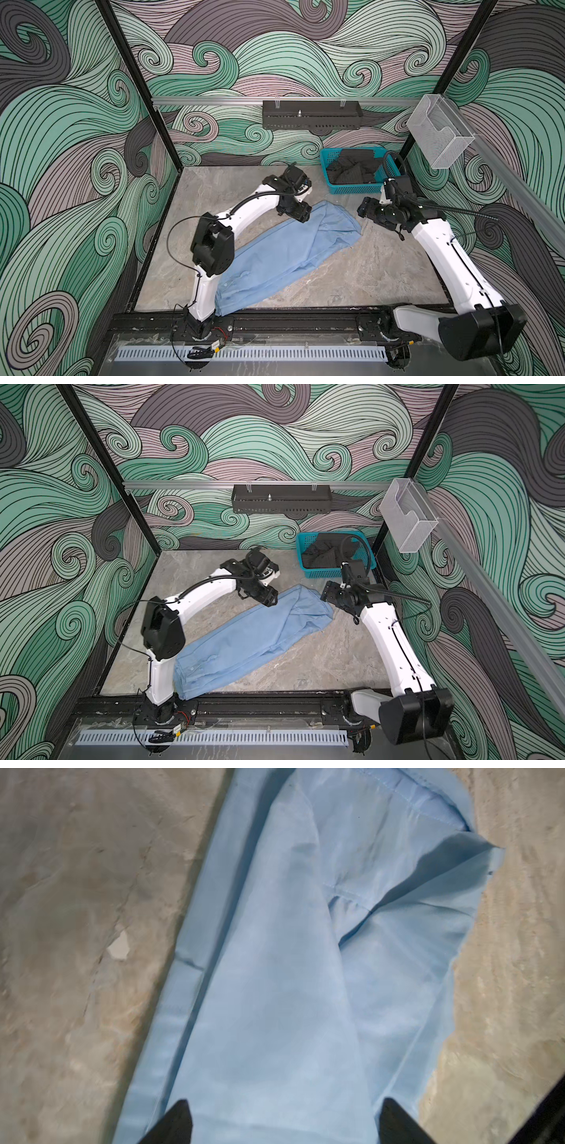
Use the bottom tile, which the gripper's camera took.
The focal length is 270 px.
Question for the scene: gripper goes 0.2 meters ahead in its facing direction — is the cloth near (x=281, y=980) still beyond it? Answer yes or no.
No
